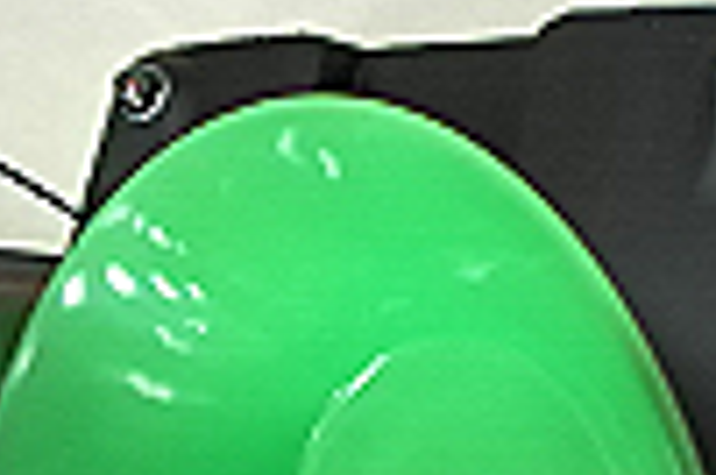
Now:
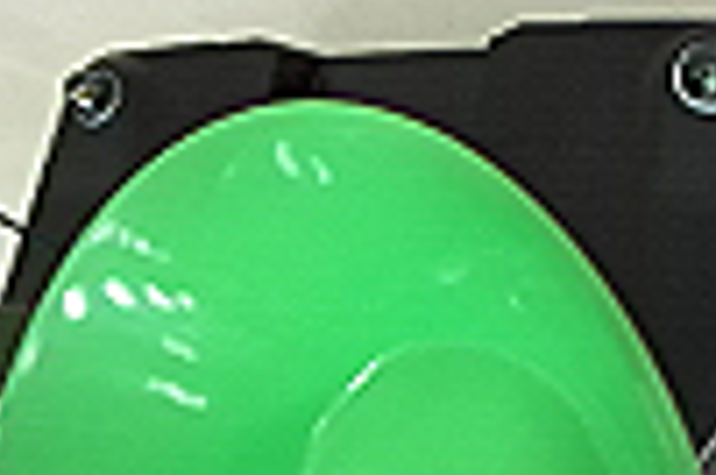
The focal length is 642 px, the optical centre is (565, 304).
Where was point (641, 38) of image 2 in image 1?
[693, 25]
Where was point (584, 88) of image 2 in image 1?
[634, 77]
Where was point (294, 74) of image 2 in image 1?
[339, 67]
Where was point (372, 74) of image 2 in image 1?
[414, 67]
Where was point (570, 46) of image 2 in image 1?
[619, 33]
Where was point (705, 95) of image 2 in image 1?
out of view
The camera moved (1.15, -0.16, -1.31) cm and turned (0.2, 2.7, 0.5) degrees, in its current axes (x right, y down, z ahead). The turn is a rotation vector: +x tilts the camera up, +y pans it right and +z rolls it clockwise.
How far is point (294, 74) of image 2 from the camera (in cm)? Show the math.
Match in image 1: (339, 67)
Lens distortion: small
With the camera's turn undone = (339, 67) rotated by (-0.2, -2.7, -0.5) degrees = (303, 67)
Shift in x = 303 - 294 = 9 px, too small to triangulate
Estimated depth ≈ 56.2 cm
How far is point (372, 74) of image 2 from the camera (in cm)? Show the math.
Match in image 1: (414, 67)
Lens distortion: small
With the camera's turn undone = (414, 67) rotated by (-0.2, -2.7, -0.5) degrees = (380, 68)
Shift in x = 380 - 372 = 8 px, too small to triangulate
Estimated depth ≈ 57.4 cm
